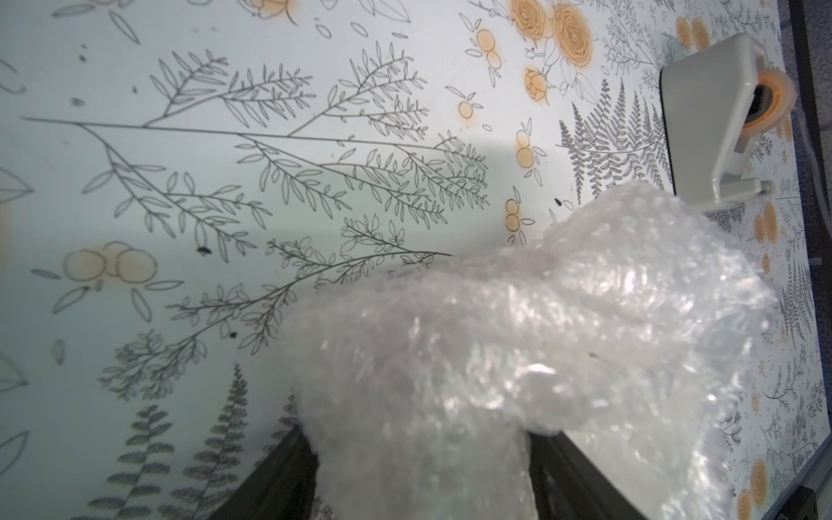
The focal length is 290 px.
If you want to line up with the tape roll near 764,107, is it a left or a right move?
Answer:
right
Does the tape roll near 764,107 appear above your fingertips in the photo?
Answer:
yes
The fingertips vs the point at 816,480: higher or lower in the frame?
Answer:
higher
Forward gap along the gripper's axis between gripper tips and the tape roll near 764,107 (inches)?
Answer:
6.7 inches
